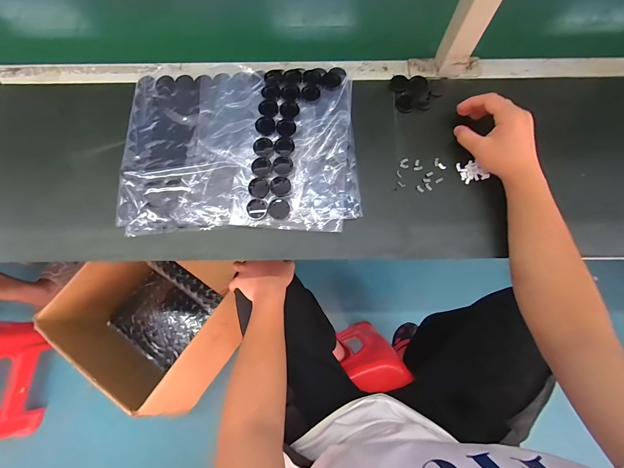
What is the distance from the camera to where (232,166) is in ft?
1.409

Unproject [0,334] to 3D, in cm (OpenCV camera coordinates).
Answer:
(-95.8, 31.0, 88.2)

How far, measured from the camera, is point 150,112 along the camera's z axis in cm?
45.8

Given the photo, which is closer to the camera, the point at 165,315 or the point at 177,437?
the point at 165,315

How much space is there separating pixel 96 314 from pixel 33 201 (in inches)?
25.83

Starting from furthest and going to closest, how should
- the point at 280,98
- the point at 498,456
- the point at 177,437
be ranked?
the point at 177,437 > the point at 280,98 > the point at 498,456

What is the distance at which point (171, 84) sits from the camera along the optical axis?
1.542ft

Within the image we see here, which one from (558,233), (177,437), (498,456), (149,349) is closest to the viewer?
(498,456)

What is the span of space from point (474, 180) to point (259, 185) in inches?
12.74

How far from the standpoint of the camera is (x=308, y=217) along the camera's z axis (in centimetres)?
41.9

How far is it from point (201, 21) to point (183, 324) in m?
1.116

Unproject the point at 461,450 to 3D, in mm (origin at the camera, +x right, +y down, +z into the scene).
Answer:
(159, 232, 306)

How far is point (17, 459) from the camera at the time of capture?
107.2 cm

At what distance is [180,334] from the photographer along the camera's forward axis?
3.347ft

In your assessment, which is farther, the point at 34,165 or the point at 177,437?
the point at 177,437

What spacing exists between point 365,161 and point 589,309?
330mm

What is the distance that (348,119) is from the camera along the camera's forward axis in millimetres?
448

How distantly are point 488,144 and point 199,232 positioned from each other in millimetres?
429

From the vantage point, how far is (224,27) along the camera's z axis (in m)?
1.067

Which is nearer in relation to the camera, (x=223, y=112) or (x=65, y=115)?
(x=223, y=112)

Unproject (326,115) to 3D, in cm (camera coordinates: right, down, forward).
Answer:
(2.2, -18.4, 44.3)

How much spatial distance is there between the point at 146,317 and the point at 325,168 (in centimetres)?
94.5

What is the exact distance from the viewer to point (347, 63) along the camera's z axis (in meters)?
0.485
